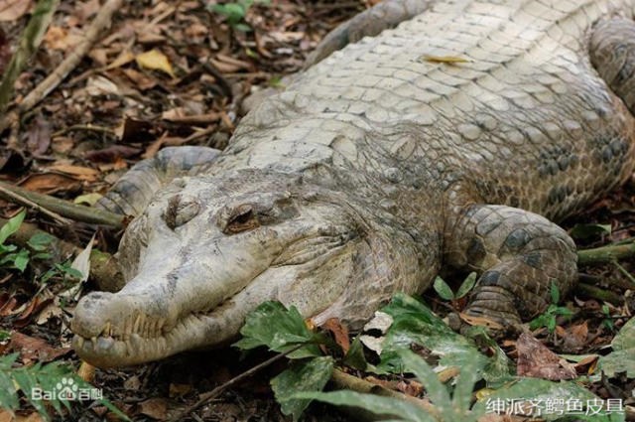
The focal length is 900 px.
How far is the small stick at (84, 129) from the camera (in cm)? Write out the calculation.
Endpoints: (54, 132), (116, 133)
Actual size ≈ 35.5 cm
Size in pixels = √((116 - 54)² + (133 - 132)²) = 62 px
Depth = focal length × actual size / size in pixels = 900 × 35.5 / 62 = 515.3 cm
